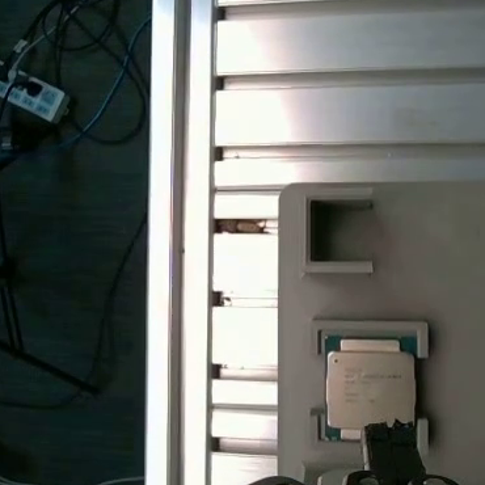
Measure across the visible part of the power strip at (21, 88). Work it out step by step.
True span ≈ 7.1 cm
Edge pixels: (14, 103), (28, 75)
Apparent span = √((28 - 14)² + (103 - 75)²) = 31 px
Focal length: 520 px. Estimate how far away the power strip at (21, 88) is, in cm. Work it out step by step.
Distance = focal length × true span / apparent span = 520 × 7.1 / 31 = 119.1 cm
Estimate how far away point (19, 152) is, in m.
1.11
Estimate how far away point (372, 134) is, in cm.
27.5
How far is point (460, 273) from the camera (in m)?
0.26
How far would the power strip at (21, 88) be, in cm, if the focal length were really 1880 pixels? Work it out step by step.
Distance = focal length × true span / apparent span = 1880 × 7.1 / 31 = 430.6 cm
